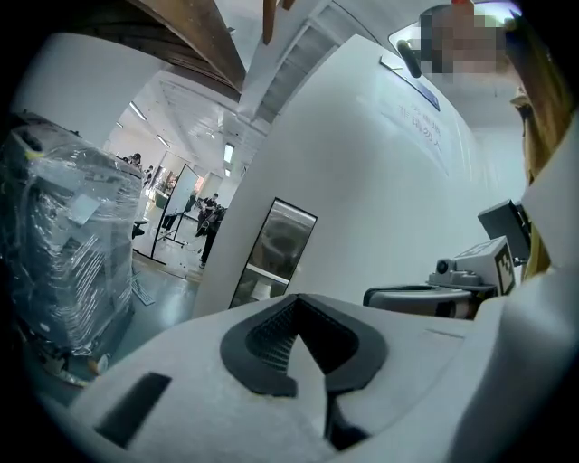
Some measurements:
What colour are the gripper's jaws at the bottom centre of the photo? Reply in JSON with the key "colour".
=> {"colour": "black"}
Say the depth of the point located at (273, 252). Use mm.
=> 156 mm
ok so the spot at (221, 273) and the spot at (373, 166), which one is further away from the camera in this shot
=> the spot at (373, 166)
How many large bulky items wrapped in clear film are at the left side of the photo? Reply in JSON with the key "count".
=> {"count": 1}
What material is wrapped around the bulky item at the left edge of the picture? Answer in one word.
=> Plastic
